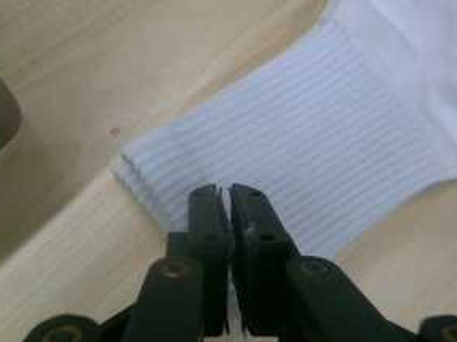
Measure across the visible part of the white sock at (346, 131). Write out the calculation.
Physical size ~ 7.4 cm
Edge pixels: (297, 42), (389, 210)
Size in pixels = sqrt((389 - 297)**2 + (210 - 42)**2) = 192 px
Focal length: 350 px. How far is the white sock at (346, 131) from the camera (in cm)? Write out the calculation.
Distance = focal length * physical size / size in pixels = 350 * 7.4 / 192 = 13.5 cm
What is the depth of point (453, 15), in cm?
14.7
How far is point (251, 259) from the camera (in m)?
0.067
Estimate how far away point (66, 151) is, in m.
0.127
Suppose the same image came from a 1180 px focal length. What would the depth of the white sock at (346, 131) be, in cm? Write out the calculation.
Distance = focal length * physical size / size in pixels = 1180 * 7.4 / 192 = 45.5 cm
